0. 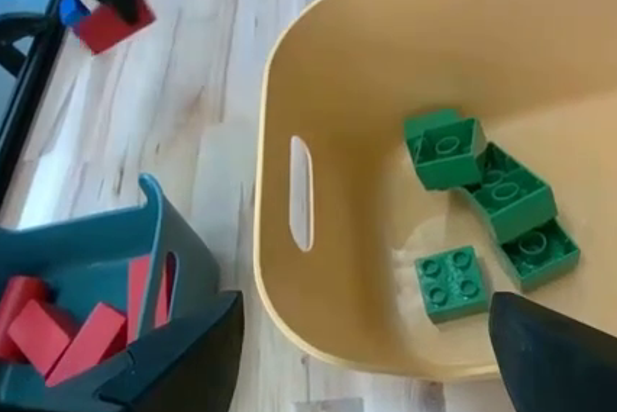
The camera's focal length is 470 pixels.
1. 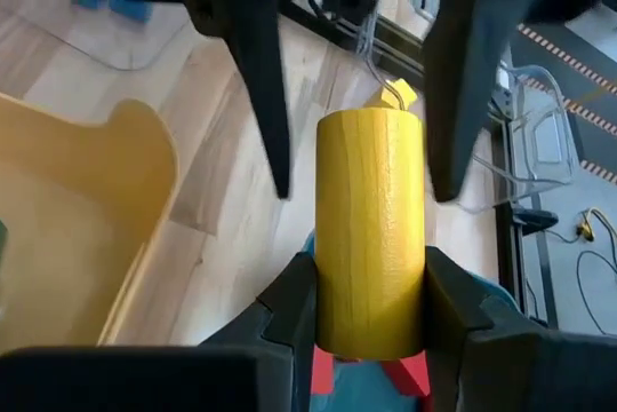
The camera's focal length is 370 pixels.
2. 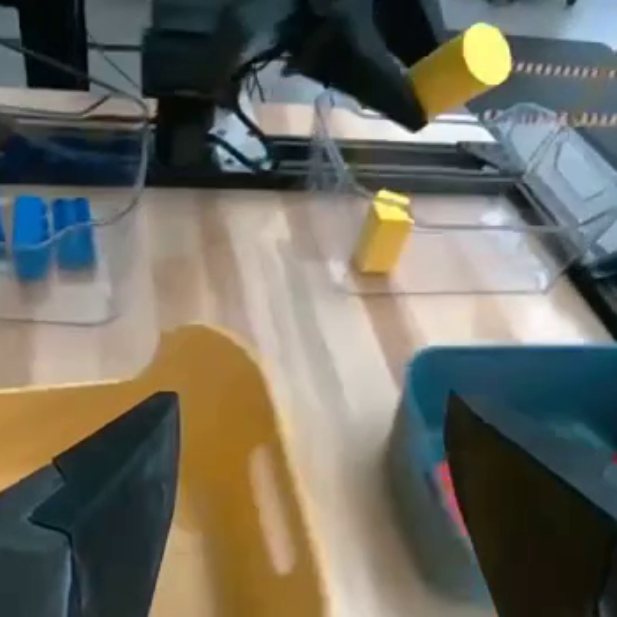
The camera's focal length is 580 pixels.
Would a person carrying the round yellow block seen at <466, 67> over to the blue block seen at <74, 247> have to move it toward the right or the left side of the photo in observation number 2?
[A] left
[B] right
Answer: A
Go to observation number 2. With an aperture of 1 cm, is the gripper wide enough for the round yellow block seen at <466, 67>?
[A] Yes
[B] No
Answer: B
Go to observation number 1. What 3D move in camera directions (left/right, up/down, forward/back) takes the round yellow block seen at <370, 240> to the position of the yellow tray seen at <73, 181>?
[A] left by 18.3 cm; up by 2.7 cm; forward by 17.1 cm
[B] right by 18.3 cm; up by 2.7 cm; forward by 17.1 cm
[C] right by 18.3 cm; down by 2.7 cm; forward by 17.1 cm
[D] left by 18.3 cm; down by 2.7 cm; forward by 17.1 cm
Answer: A
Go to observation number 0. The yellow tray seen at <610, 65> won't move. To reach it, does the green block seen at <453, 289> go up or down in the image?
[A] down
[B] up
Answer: B
